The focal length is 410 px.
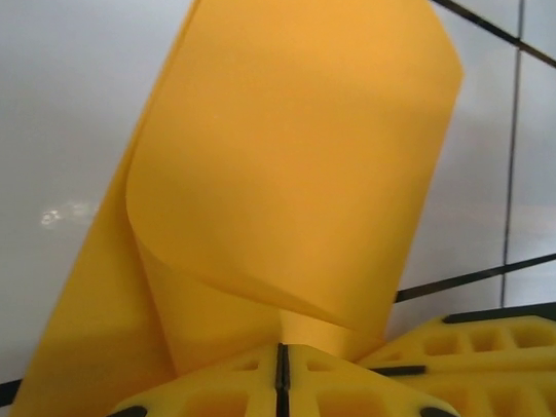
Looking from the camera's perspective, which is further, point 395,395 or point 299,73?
point 299,73

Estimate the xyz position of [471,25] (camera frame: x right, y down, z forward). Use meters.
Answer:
(0.072, -0.068, 0.151)

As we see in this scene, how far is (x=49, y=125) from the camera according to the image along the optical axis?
69 mm

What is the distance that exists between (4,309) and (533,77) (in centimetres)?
22.0

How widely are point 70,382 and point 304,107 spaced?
0.08m

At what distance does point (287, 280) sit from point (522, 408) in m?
0.06

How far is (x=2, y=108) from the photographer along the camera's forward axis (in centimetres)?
6.4

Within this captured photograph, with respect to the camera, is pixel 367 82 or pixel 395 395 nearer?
pixel 395 395

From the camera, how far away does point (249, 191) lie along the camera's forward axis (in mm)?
95

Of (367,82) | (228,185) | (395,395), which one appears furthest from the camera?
(367,82)

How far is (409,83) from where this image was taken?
0.13 meters

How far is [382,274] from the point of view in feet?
0.42

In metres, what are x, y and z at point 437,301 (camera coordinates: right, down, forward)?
(0.059, 0.034, 0.149)

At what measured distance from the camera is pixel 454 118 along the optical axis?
0.15 metres

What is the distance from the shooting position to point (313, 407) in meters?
0.06

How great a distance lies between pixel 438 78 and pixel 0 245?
0.443 ft

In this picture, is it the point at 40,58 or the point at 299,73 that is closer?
the point at 40,58

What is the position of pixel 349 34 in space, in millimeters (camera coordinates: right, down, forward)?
(20, -48, 112)

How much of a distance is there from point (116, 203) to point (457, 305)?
13.6 cm

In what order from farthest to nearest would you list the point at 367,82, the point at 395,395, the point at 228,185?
the point at 367,82 → the point at 228,185 → the point at 395,395

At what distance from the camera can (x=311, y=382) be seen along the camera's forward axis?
71 millimetres

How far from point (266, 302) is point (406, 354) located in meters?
0.05

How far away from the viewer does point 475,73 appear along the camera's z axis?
156 millimetres
